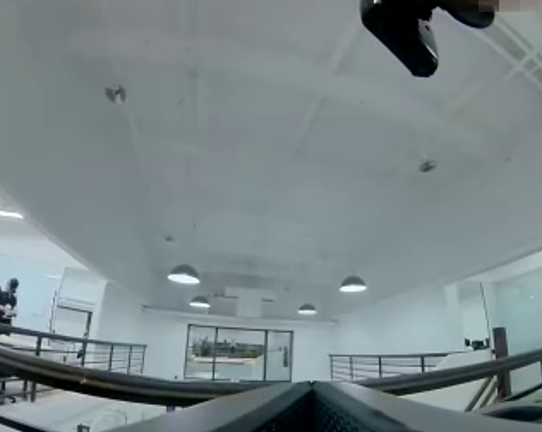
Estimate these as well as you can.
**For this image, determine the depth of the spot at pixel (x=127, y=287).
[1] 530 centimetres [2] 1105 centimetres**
1

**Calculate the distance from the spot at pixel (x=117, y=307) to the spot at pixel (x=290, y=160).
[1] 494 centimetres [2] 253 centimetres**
1

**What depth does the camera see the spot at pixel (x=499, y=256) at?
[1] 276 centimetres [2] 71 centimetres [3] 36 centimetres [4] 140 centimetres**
1

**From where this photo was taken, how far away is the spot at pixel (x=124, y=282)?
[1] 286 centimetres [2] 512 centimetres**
2

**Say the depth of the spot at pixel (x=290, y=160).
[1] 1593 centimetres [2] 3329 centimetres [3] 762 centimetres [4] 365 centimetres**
4

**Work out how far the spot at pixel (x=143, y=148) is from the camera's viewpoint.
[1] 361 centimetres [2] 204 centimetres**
1

